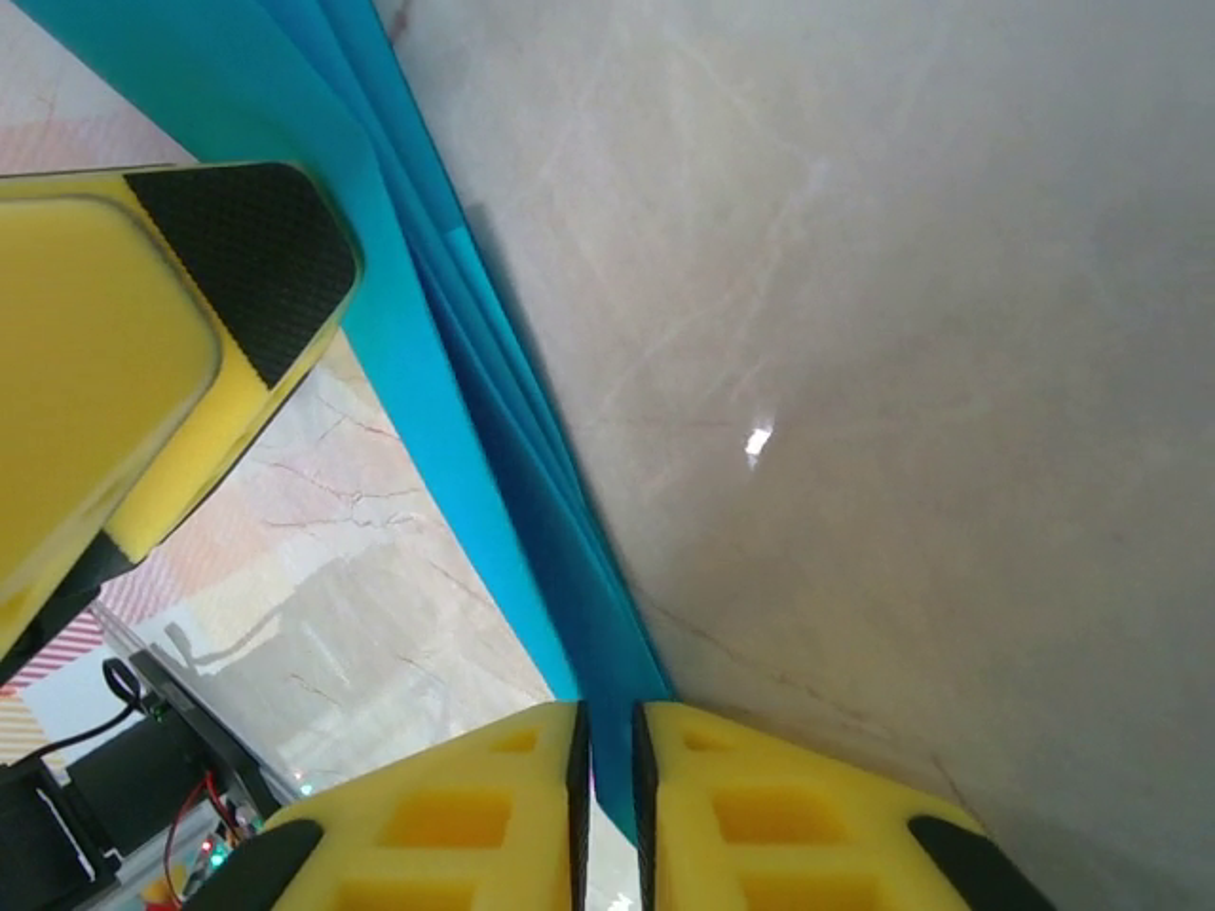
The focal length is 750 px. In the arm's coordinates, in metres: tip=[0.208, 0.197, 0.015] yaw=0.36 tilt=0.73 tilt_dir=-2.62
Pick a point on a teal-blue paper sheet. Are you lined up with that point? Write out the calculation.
Teal-blue paper sheet: pixel (251, 80)
Where the gripper would land if lowered straight down: (630, 720)
Error right in the image ≈ -0.060 m
Error up in the image ≈ 0.071 m
Image right, in the arm's axes = (cos(yaw), sin(yaw)) = (cos(0.36), sin(0.36)) = (0.936, 0.352)
Image up, in the arm's axes = (-sin(yaw), cos(yaw)) = (-0.352, 0.936)
Move = error right · image right + error up · image up = -0.060 · (0.936, 0.352) + 0.071 · (-0.352, 0.936) = (-0.081, 0.045) m
Target = tip + move = (0.208, 0.197) + (-0.081, 0.045) = (0.127, 0.242) m
Length of the move = √((-0.081)² + 0.045²) = 0.093 m
Lined up (within 0.02 m)? 0.093 ≥ 0.02, so no
